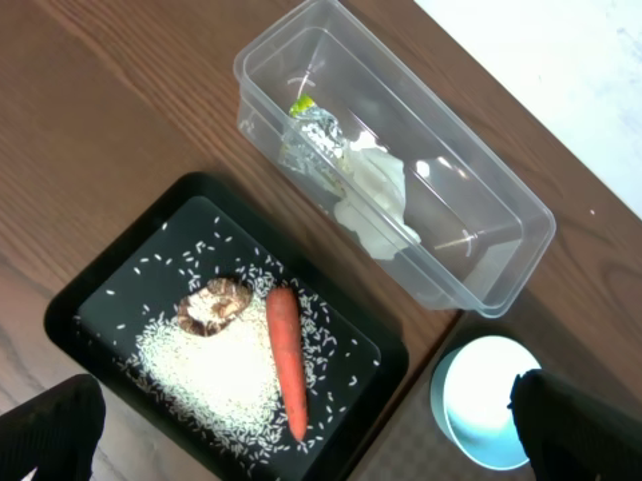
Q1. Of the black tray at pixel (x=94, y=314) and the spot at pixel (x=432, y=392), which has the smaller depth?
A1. black tray at pixel (x=94, y=314)

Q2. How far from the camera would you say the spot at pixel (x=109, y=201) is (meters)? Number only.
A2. 0.394

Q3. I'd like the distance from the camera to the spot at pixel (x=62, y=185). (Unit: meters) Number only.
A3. 0.385

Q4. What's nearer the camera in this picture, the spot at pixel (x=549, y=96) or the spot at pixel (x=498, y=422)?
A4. spot at pixel (x=498, y=422)

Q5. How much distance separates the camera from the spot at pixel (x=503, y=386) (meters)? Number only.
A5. 0.459

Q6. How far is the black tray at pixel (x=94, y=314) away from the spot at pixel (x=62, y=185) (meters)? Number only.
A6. 0.122

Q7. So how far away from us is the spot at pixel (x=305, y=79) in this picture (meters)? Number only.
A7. 0.482

